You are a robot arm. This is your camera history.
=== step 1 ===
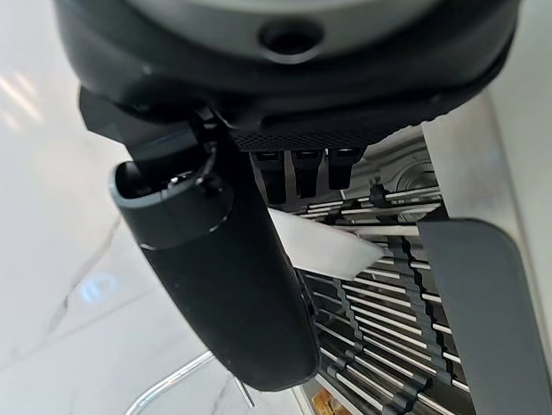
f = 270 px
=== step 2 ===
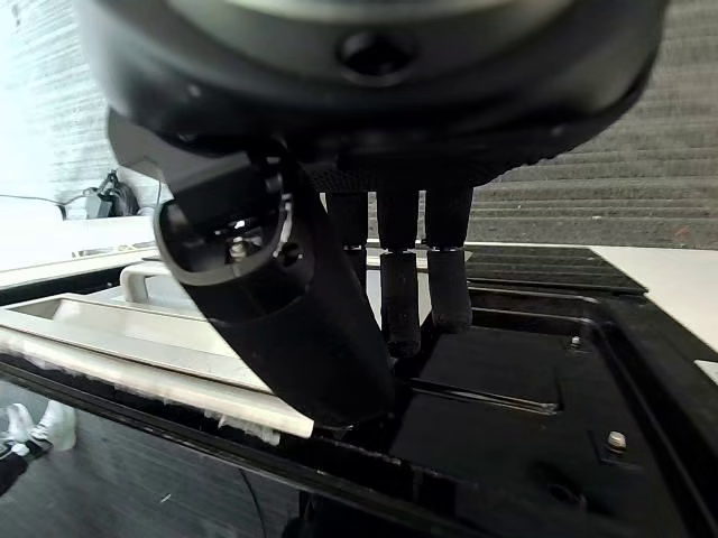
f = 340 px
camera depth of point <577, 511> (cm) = 8.9
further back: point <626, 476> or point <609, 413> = point <609, 413>
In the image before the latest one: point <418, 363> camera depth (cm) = 25.8
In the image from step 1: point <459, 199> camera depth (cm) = 9.6
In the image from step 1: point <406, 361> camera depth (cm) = 27.4
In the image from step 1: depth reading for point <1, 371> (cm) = 39.1
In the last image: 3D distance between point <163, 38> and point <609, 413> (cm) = 17.0
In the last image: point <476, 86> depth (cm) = 4.6
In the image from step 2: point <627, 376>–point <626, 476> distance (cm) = 7.0
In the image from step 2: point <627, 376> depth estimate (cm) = 15.5
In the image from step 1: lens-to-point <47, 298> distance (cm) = 42.4
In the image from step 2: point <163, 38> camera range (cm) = 4.3
